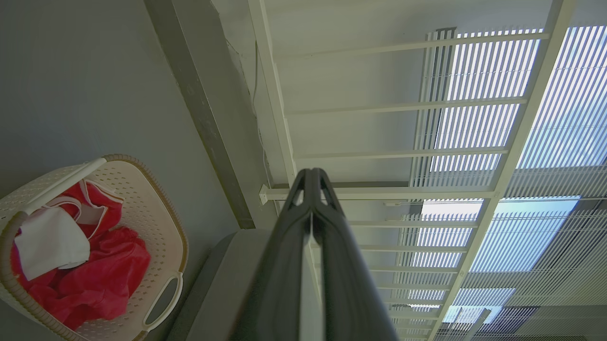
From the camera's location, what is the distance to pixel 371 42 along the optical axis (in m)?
0.839

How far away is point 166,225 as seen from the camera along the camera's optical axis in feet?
1.533

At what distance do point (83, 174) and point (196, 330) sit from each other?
1.505ft

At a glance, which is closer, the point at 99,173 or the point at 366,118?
the point at 99,173

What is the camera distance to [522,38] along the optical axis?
71.1 cm

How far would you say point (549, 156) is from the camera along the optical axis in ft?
3.312

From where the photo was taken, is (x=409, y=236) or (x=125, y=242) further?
(x=409, y=236)

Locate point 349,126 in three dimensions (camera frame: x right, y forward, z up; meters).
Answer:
(0.203, 0.999, 0.156)

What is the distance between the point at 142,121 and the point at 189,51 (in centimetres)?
22.7

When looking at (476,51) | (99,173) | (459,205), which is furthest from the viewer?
(459,205)

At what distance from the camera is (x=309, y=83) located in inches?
37.24

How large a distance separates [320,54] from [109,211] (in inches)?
26.15

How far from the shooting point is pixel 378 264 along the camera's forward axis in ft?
4.493

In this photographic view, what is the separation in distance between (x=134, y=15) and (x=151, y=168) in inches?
14.63

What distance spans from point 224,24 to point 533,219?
175.5 centimetres

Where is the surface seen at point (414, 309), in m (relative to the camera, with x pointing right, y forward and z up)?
(0.780, 1.564, -1.033)

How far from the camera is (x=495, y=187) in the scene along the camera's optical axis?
2.998 feet

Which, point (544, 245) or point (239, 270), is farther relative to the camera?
point (544, 245)

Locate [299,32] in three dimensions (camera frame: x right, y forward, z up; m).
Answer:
(-0.010, 0.832, 0.470)

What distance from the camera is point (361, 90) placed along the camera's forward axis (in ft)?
3.096

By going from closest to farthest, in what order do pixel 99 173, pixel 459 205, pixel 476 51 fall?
pixel 99 173, pixel 476 51, pixel 459 205

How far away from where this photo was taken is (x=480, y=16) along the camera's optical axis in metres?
0.748

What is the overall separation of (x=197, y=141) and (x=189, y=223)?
0.864 ft
